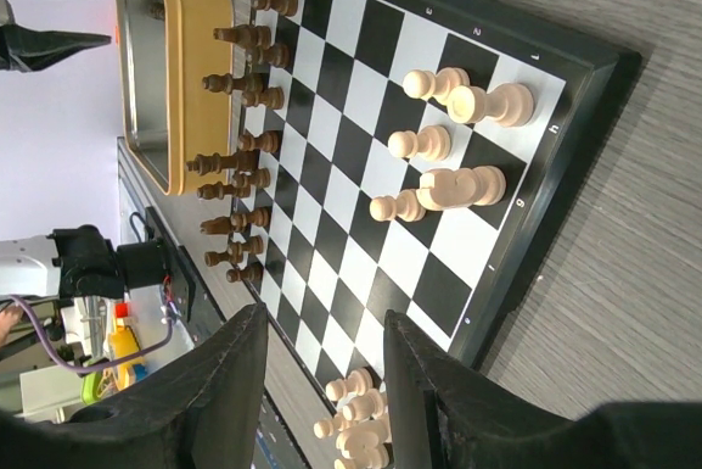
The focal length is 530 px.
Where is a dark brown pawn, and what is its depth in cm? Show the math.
Pixel: (270, 98)
Endpoints: (242, 98), (284, 98)
Size in the image = 284 - 242 = 42 px
Physical size: about 2.9 cm
Distance = focal length * physical size / size in the image = 530 * 2.9 / 42 = 36.6 cm
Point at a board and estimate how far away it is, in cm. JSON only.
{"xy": [442, 268], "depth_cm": 25.6}
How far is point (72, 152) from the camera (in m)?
0.901
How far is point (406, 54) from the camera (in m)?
0.253
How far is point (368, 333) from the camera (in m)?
0.320
